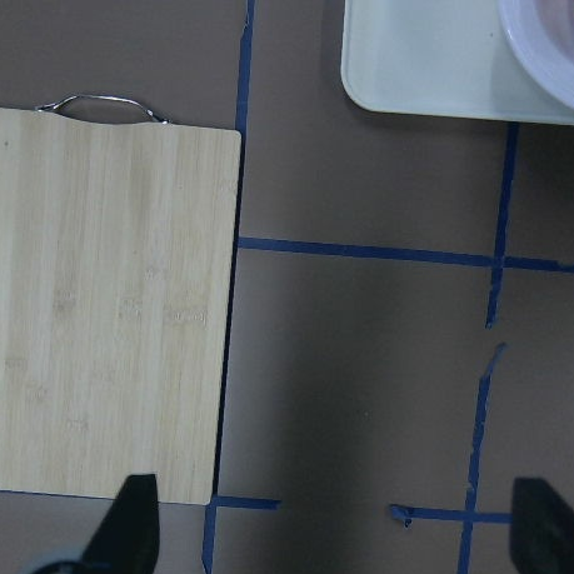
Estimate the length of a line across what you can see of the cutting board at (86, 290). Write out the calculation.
Actual size ~ 32.8 cm
Opposite edges: (72, 494), (99, 124)
Size in the image = sqrt((99 - 72)**2 + (494 - 124)**2) = 371 px
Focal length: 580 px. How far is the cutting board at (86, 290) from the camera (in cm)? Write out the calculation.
Depth = focal length * actual size / size in the image = 580 * 32.8 / 371 = 51.3 cm
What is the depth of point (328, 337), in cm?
52.4
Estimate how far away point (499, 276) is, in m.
0.52
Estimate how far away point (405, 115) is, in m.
0.51
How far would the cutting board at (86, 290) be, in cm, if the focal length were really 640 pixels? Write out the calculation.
Depth = focal length * actual size / size in the image = 640 * 32.8 / 371 = 56.6 cm
